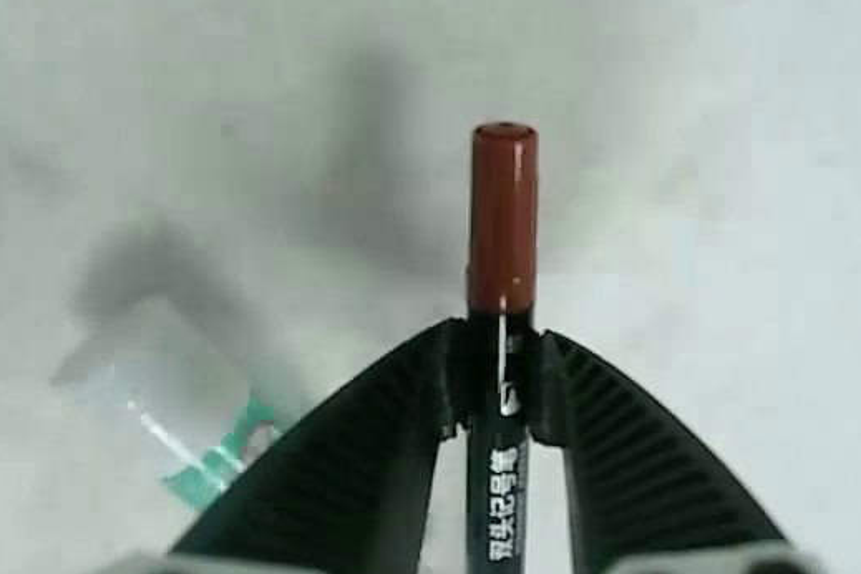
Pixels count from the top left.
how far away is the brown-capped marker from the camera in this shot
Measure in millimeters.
About 116 millimeters.
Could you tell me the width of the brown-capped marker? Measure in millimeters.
About 11 millimeters.
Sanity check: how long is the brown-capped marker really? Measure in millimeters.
About 30 millimeters.
